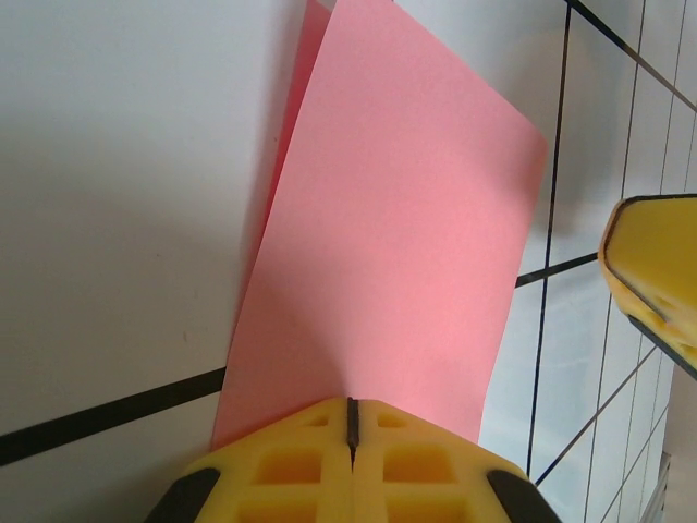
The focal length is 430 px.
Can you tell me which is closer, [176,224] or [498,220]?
[176,224]

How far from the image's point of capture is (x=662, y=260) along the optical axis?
0.288 feet

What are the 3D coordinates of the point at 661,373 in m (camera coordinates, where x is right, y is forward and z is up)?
(0.307, 0.415, -0.106)

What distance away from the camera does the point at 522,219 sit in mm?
148

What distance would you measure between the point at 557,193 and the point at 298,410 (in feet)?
0.445

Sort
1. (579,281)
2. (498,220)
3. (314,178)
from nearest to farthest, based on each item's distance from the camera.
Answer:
(314,178) < (498,220) < (579,281)

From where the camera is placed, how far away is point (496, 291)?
0.463ft

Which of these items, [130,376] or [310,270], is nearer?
[130,376]

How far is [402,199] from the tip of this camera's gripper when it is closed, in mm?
51

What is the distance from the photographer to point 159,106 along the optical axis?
6.1cm

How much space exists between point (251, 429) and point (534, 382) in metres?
0.138

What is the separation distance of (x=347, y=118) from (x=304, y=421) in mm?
59

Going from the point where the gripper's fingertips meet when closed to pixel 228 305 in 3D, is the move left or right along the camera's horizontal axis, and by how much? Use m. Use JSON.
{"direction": "left", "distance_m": 0.022}

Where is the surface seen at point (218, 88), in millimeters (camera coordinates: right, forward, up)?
(-20, 67, 27)

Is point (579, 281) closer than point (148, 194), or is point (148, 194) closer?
point (148, 194)

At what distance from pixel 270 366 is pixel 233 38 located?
0.057m

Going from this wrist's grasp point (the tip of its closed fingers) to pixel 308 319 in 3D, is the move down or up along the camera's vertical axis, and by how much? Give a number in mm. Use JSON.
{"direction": "up", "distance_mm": 23}

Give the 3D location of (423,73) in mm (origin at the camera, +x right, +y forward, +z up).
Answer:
(18, 101, 45)

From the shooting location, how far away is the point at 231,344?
0.075 metres

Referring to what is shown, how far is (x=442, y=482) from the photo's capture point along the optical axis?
0.230ft

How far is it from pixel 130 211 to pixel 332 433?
0.159ft

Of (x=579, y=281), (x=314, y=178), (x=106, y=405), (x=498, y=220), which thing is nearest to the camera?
(x=106, y=405)

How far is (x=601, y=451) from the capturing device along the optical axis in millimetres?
279

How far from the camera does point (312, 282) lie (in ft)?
0.280

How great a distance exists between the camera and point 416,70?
0.325 feet

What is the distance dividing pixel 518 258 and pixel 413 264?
61 millimetres

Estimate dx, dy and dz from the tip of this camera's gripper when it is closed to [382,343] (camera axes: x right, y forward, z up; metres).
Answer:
(0.007, 0.009, 0.015)
